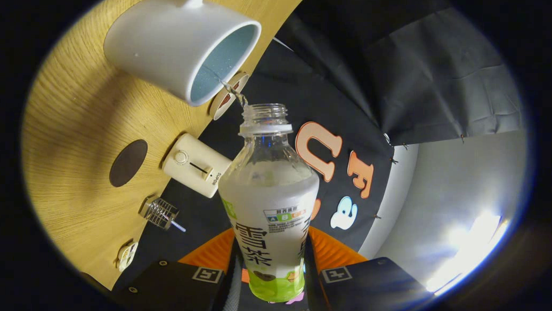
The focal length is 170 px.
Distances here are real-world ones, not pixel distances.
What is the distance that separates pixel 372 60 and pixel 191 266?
114.3 centimetres

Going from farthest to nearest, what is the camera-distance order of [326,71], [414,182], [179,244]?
[414,182]
[326,71]
[179,244]

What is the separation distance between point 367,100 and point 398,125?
1.321 ft

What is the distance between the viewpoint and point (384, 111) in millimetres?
1058

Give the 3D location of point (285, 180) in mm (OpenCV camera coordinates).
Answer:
(5, 14, 84)

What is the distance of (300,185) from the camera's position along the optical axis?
0.277 feet

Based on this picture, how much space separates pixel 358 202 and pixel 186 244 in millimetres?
1003

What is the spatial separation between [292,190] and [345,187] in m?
0.969

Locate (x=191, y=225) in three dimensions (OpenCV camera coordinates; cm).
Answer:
(-32.1, 30.6, 55.9)

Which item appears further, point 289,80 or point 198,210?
point 289,80

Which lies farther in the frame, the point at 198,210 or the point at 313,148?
the point at 313,148

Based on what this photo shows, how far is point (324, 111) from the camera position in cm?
94.7

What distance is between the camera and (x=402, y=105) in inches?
37.11

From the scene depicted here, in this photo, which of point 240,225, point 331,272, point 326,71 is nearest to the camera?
point 331,272

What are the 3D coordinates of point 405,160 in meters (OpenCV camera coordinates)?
(1.679, 0.080, 1.811)

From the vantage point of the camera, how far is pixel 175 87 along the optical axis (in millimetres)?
68

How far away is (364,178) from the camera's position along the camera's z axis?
1057 mm

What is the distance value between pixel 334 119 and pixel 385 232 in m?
1.995

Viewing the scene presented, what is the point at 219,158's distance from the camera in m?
0.411

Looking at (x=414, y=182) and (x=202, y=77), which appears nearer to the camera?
(x=202, y=77)

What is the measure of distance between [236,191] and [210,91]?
81mm

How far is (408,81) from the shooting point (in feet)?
2.478

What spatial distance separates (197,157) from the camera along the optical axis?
0.371 m
